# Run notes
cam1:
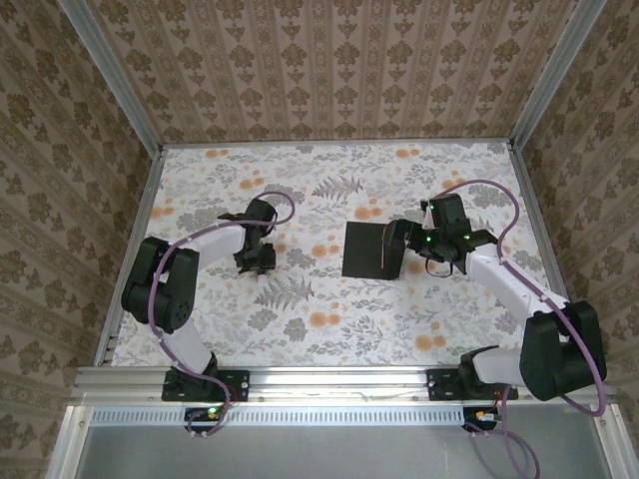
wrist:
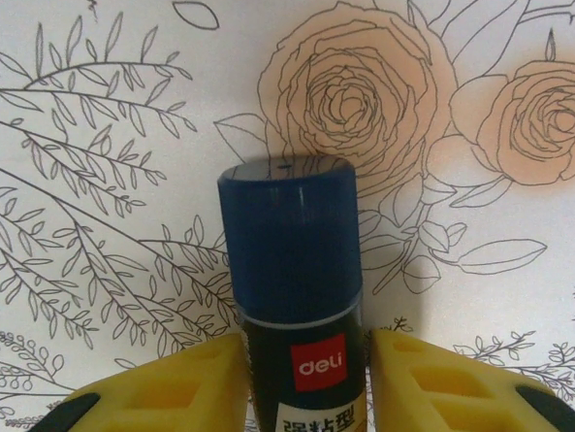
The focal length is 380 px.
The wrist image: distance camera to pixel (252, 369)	78 mm
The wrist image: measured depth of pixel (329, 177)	61 mm
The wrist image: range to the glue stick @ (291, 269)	63 mm
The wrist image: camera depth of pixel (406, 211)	84 mm
